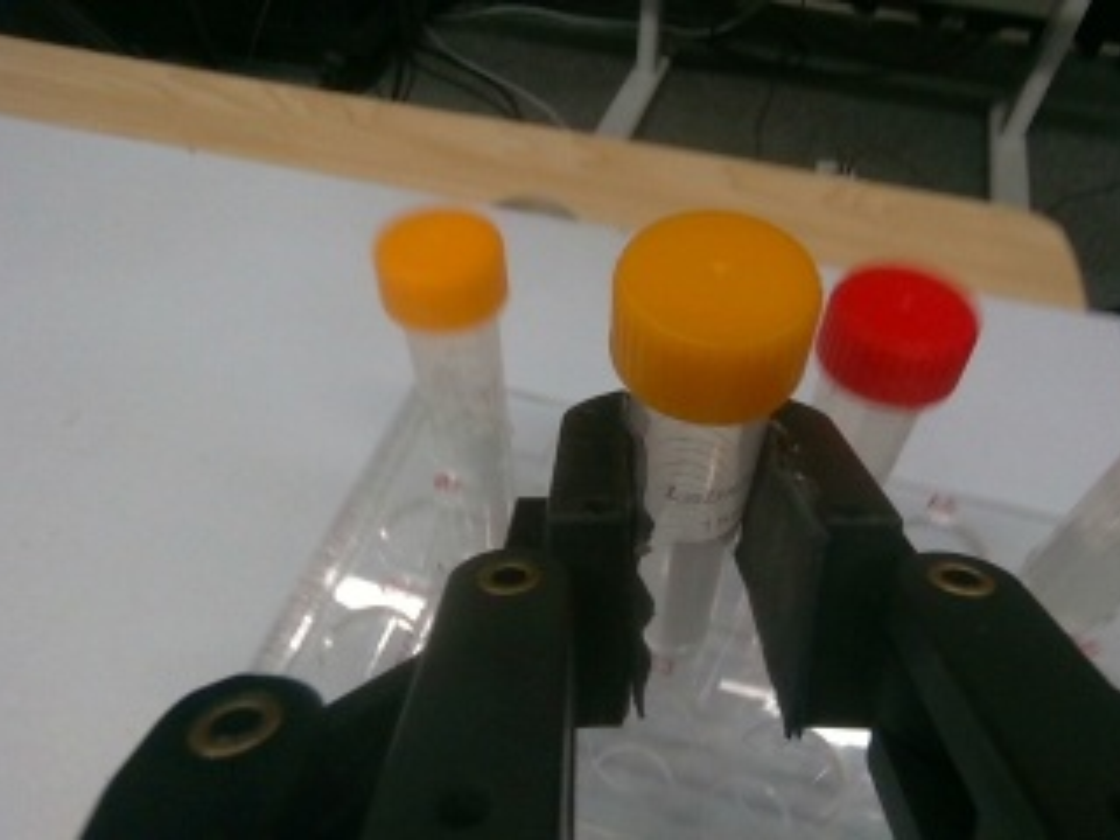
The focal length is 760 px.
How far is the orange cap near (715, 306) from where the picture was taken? 60 millimetres
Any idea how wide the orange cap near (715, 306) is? 16 millimetres
